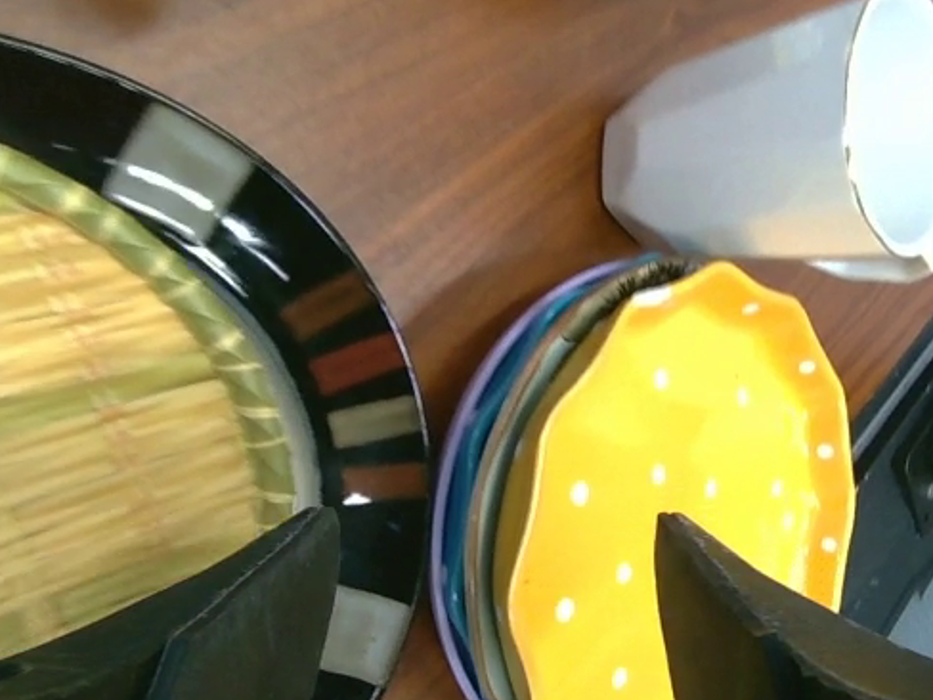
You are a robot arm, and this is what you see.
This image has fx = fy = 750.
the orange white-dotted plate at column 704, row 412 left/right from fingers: right by 7.2 cm
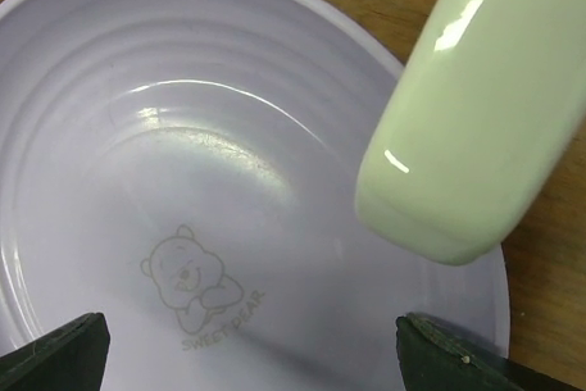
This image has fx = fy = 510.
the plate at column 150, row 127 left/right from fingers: left by 3.2 cm
